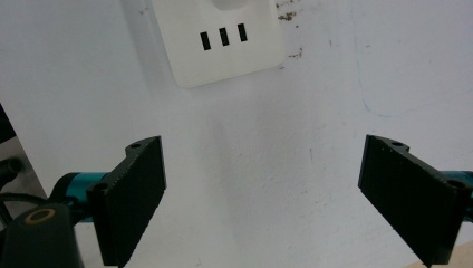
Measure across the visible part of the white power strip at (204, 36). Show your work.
Real span ~ 8.2 cm
Opposite edges: (165, 45), (276, 20)
Span in the image = sqrt((276 - 165)**2 + (45 - 20)**2) = 114 px
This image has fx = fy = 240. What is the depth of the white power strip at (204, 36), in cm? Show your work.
Depth = focal length * real span / span in the image = 240 * 8.2 / 114 = 17.3 cm
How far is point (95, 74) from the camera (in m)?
0.189
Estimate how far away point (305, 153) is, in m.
0.233
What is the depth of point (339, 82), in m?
0.226
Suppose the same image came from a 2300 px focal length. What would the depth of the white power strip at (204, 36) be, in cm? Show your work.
Depth = focal length * real span / span in the image = 2300 * 8.2 / 114 = 165.4 cm
